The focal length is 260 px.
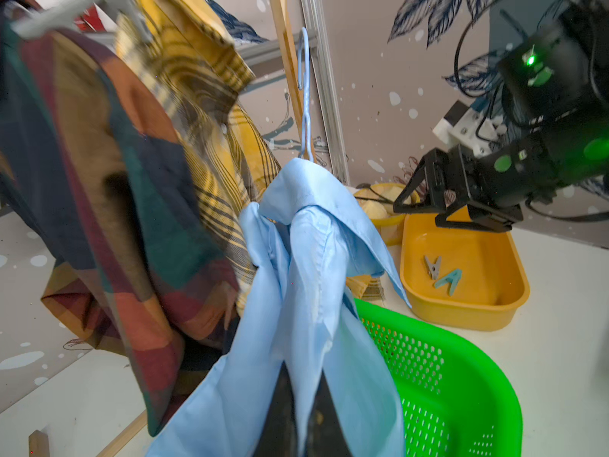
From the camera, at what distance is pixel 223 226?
0.203 metres

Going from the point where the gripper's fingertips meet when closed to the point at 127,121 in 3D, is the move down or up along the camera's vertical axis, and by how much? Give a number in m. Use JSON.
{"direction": "up", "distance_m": 0.100}

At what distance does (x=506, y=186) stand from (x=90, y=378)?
2.376 ft

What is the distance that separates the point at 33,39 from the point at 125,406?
50.7cm

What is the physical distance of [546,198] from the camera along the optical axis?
0.780 ft

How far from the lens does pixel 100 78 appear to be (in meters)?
0.123

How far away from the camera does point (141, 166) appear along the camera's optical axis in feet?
0.445

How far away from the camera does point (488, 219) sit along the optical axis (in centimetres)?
28.1

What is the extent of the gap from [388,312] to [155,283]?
10.69 inches

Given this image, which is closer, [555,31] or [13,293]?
[555,31]

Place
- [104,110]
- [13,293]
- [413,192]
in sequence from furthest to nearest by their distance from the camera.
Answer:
1. [13,293]
2. [413,192]
3. [104,110]

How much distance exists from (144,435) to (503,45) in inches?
33.71

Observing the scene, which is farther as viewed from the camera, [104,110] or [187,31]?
[187,31]

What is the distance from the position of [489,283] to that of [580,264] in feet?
0.486

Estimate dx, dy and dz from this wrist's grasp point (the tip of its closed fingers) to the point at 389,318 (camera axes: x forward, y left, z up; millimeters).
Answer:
(235, -110, -58)

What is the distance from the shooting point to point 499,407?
9.52 inches

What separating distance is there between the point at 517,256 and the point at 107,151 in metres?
0.512

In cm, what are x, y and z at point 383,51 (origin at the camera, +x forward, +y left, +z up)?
(62.8, -19.3, 40.7)

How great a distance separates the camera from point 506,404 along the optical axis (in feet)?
0.788

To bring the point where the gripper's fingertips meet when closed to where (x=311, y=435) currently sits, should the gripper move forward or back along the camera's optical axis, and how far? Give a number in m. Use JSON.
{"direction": "back", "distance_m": 0.035}

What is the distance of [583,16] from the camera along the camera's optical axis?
186mm

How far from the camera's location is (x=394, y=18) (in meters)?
0.573

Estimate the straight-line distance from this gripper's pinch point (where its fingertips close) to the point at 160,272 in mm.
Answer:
130

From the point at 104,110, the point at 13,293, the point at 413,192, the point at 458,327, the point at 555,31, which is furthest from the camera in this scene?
the point at 13,293

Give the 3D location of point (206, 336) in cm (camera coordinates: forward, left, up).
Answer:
(27.5, 10.6, -10.9)

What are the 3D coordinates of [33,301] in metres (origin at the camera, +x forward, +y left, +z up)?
(0.501, 0.552, -0.138)

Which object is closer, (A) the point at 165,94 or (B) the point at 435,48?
(A) the point at 165,94
